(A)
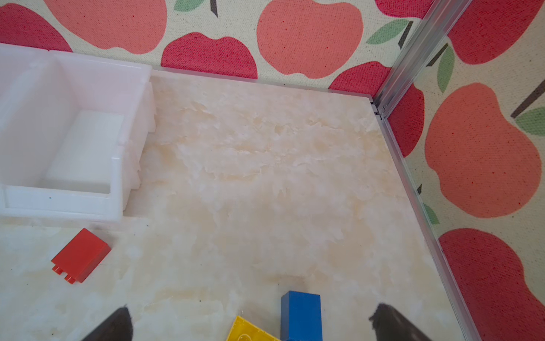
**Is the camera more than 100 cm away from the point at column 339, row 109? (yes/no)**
No.

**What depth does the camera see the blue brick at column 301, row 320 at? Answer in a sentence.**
In this image, the depth of the blue brick at column 301, row 320 is roughly 23.3 cm.

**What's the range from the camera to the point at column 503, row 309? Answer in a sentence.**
Along the camera's viewing axis, the point at column 503, row 309 is 32.4 cm out.

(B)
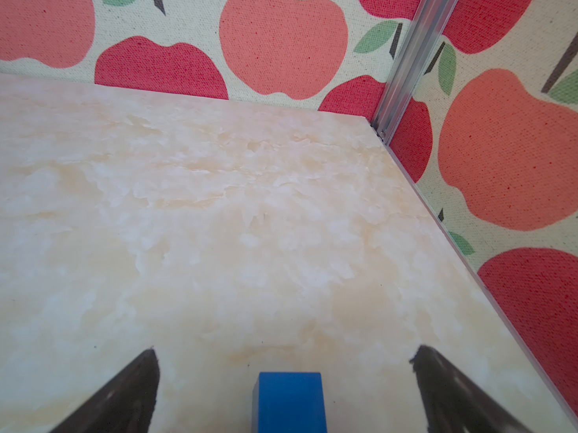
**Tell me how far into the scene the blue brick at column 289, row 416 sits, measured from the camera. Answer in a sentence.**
The blue brick at column 289, row 416 has a depth from the camera of 12.2 cm.

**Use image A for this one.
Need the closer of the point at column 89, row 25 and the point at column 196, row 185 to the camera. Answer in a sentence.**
Of the two, the point at column 89, row 25 and the point at column 196, row 185, the one nearest the camera is the point at column 196, row 185.

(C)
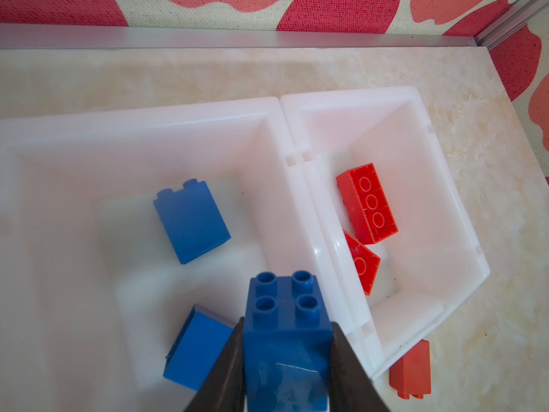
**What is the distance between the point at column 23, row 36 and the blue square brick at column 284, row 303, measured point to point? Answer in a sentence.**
From the point at column 23, row 36 to the blue square brick at column 284, row 303 it is 26.1 cm.

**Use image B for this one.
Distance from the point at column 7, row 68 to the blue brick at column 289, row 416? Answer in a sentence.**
The blue brick at column 289, row 416 and the point at column 7, row 68 sit about 51.0 cm from each other.

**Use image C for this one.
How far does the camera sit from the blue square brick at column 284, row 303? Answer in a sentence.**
The blue square brick at column 284, row 303 lies at roughly 8.9 cm from the camera.

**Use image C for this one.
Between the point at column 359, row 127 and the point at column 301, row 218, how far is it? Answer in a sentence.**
In the real scene, the point at column 301, row 218 and the point at column 359, row 127 are separated by 11.8 cm, point to point.

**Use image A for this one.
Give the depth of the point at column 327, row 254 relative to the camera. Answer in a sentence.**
The distance from the camera to the point at column 327, row 254 is 31.0 cm.

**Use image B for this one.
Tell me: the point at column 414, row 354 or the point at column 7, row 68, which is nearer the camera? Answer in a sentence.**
Of the point at column 414, row 354 and the point at column 7, row 68, the camera is closer to the point at column 414, row 354.

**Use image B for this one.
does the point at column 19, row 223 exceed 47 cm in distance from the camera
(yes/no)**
No.

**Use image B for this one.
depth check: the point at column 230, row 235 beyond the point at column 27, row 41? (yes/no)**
No.

